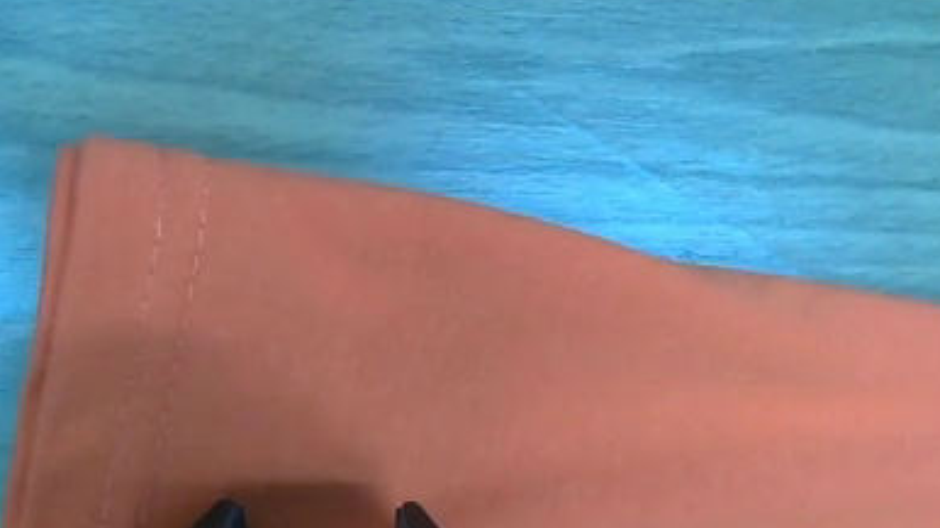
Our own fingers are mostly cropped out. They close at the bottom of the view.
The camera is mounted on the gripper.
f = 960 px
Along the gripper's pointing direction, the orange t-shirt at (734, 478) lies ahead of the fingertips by 1.8cm.
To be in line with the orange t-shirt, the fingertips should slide 7.5cm to the right.
